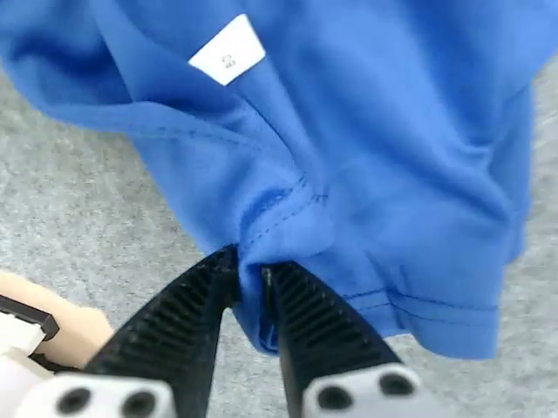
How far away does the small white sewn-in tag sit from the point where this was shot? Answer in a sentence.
In this image, the depth of the small white sewn-in tag is roughly 12.8 cm.
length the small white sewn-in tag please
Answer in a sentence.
In real life, the small white sewn-in tag is about 2.1 cm long.
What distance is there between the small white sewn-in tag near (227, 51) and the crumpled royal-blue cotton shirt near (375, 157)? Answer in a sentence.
A string stretched from the small white sewn-in tag to the crumpled royal-blue cotton shirt would measure 6.2 cm.
